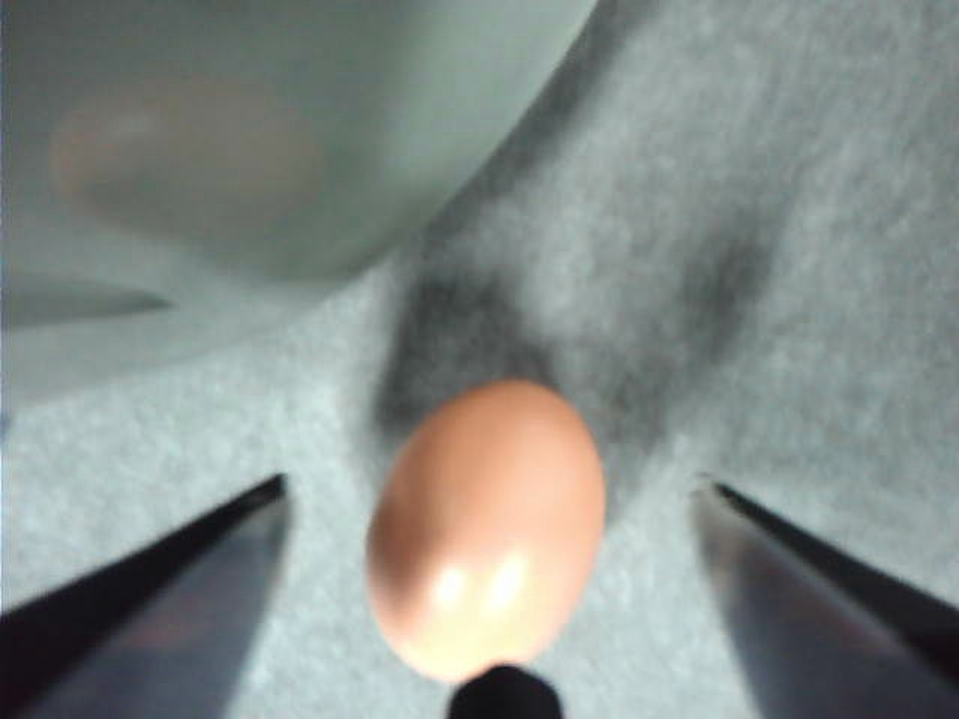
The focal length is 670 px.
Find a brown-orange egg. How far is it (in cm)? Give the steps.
Position in the image: (487, 528)
Endpoints: (434, 677), (538, 385)
Size in pixels = √((538 − 434)² + (677 − 385)²) = 310 px
True size ≈ 5.5 cm
Depth = focal length × true size ÷ size in pixels = 670 × 5.5 ÷ 310 = 11.9 cm
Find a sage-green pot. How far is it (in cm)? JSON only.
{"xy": [271, 135], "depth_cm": 5.2}
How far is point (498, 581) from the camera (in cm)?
11.5
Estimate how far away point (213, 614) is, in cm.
10.0
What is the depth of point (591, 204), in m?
0.140
